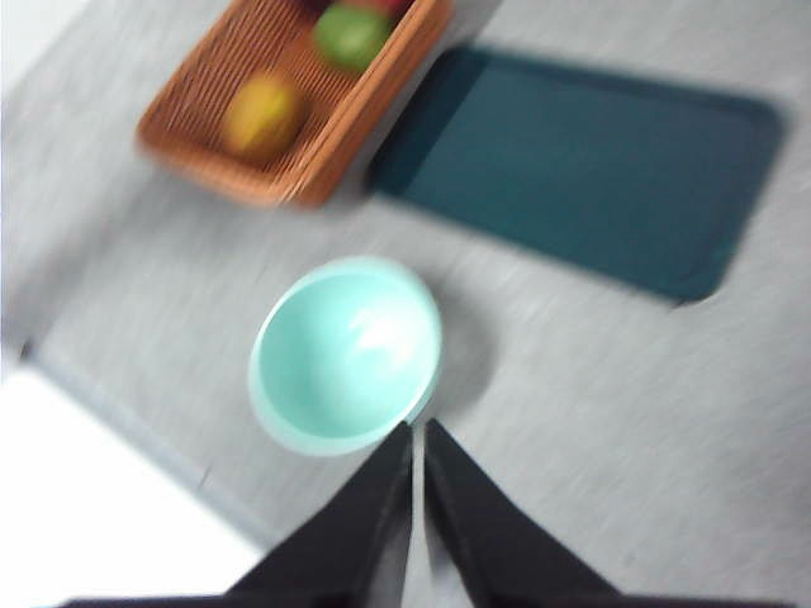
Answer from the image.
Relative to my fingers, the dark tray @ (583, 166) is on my right.
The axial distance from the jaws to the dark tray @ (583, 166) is 31 cm.
